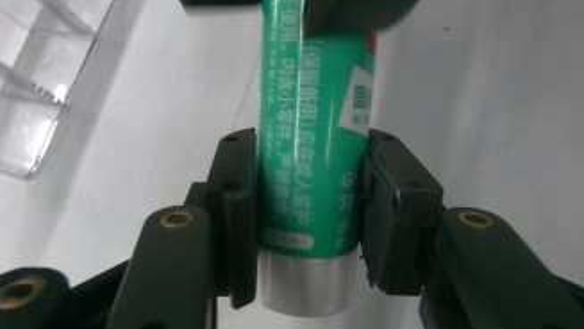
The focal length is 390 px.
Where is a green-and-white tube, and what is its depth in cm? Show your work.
Location: (318, 68)
Endpoints: (310, 315), (317, 38)
Apparent span = √((317 - 310)² + (315 - 38)²) = 277 px
True span ≈ 5.3 cm
Distance from the camera = focal length · true span / apparent span = 390 · 5.3 / 277 = 7.5 cm
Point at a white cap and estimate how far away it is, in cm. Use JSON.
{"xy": [306, 285], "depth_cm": 7.7}
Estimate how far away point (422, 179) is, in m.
0.069
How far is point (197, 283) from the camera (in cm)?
5.1
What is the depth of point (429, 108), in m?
0.138
